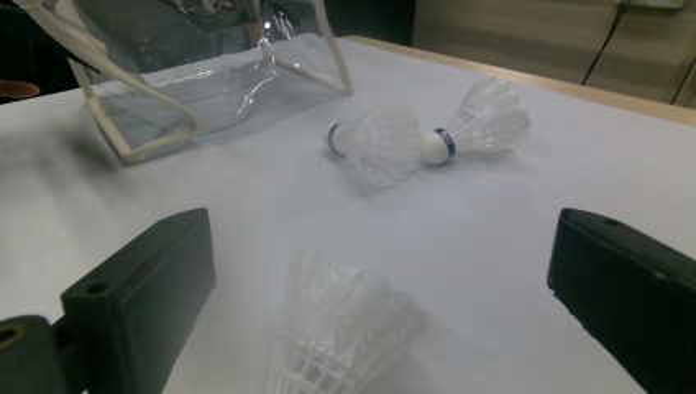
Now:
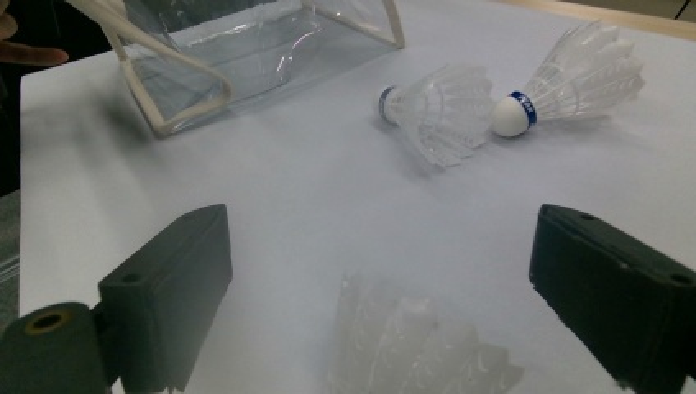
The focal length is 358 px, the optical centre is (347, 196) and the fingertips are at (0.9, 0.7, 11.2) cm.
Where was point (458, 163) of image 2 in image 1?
[394, 185]
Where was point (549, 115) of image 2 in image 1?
[465, 147]
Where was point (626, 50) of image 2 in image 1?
[515, 98]
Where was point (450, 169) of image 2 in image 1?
[387, 190]
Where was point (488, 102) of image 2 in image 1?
[417, 136]
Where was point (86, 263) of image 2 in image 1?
[52, 274]
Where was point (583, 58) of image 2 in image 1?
[486, 103]
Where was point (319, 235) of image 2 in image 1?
[275, 243]
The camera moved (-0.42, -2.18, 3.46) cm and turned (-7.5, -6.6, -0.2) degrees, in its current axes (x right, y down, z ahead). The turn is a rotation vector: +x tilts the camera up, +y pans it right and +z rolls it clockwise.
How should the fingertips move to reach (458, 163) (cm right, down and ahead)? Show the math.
In image 1: (394, 185)
Lens distortion: small
Without the rotation = (394, 185) rotated by (7.5, 6.6, 0.2) degrees = (438, 137)
Parallax in y = 137 - 163 = -26 px
Pixels from centre = 137 - 196 = -59 px
Depth = (focal length * move down - pixels from centre * move ahead) / parallax = (358 * (-2.18) - (-59) * 3.46) / (-26) = (-780.44 - (-204.14)) / (-26) = -576.3 / (-26) = 22.2 cm
Right of the camera = (x - centre x) * depth / focal length = (458 - 347) * 22.2 / 358 = 6.9 cm
Down from the camera = (y - centre y) * depth / focal length = (163 - 196) * 22.2 / 358 = -2.0 cm
Offset = (right, down, depth) - fingertips = (6.9, -2.0, 22.2) - (0.9, 0.7, 11.2) = (6.0, -2.7, 11.0) cm
Would the fingertips close on that exact spot? no
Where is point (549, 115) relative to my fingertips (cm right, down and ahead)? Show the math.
In image 1: (465, 147)
Lens distortion: small
Without the rotation = (465, 147) rotated by (7.5, 6.6, 0.2) degrees = (517, 95)
Parallax in x = 517 - 549 = -32 px
Pixels from centre = 517 - 347 = 170 px
Depth = (focal length * move right - pixels from centre * move ahead) / parallax = (358 * (-0.42) - 170 * 3.46) / (-32) = (-150.36 - 588.2) / (-32) = -738.56 / (-32) = 23.1 cm
Right of the camera = (x - centre x) * depth / focal length = (549 - 347) * 23.1 / 358 = 13.0 cm
Down from the camera = (y - centre y) * depth / focal length = (115 - 196) * 23.1 / 358 = -5.2 cm
Offset = (right, down, depth) - fingertips = (13.0, -5.2, 23.1) - (0.9, 0.7, 11.2) = (12.1, -5.9, 11.9) cm
Would the fingertips close on that exact spot? no
